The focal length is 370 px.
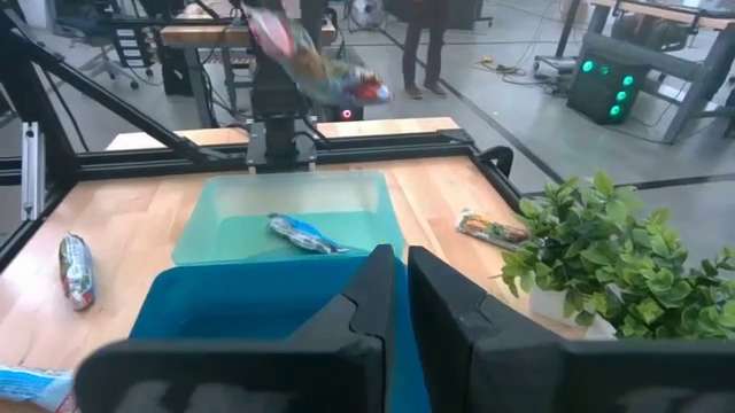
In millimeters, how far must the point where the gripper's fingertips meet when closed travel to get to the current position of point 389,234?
331

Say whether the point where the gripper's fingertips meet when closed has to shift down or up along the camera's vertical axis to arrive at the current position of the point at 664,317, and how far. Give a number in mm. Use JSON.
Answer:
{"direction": "down", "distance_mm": 74}

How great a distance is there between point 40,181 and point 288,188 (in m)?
0.389

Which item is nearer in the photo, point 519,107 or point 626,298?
point 626,298

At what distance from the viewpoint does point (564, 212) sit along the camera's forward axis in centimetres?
38.6

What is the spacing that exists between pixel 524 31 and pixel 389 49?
1.968 meters

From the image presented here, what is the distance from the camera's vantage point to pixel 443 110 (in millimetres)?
3257

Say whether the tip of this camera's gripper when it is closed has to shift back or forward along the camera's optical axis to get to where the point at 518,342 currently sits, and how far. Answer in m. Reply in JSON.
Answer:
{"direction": "back", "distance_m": 0.053}

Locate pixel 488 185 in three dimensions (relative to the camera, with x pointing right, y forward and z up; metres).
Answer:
(0.216, 0.658, 0.033)

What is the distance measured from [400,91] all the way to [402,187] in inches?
126.46

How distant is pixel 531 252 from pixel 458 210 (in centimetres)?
21.8

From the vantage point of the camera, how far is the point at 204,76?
184.5cm

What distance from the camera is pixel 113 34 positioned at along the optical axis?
1684 millimetres

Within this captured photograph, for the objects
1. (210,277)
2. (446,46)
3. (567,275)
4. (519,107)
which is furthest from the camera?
(446,46)

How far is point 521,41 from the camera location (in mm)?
5011

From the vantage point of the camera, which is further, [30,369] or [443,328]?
[30,369]

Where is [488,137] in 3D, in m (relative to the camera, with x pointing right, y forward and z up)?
(0.934, 2.837, 0.511)

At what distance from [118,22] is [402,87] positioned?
2.597 meters

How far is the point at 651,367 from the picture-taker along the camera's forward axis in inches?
1.29

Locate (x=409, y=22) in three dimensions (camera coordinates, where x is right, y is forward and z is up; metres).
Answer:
(0.635, 5.535, 2.725)

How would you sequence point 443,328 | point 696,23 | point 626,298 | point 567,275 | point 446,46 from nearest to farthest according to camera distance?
point 443,328 → point 626,298 → point 567,275 → point 696,23 → point 446,46

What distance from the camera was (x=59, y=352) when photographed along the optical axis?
1.227ft

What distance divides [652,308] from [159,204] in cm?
63.9

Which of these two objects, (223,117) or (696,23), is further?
(696,23)

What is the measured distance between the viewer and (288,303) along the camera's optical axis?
1.393 ft

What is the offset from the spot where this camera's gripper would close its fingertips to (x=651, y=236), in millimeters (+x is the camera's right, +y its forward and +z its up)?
(229, 199, -10)

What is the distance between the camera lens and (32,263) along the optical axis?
47.4 centimetres
